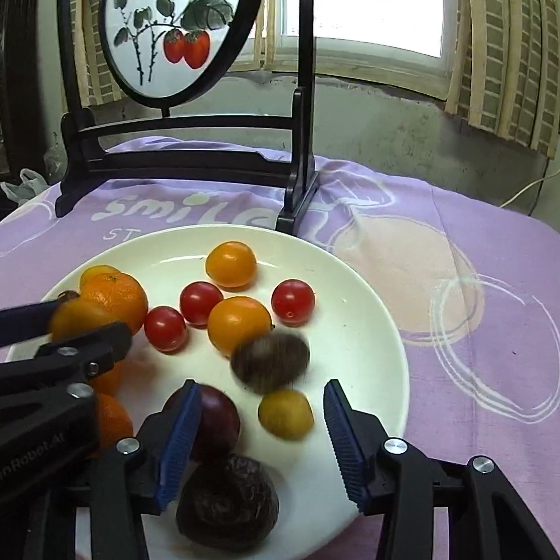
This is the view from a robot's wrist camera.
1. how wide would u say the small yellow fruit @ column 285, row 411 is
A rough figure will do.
3 cm.
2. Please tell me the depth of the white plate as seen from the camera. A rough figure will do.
20 cm.
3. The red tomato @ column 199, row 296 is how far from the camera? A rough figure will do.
20 cm.
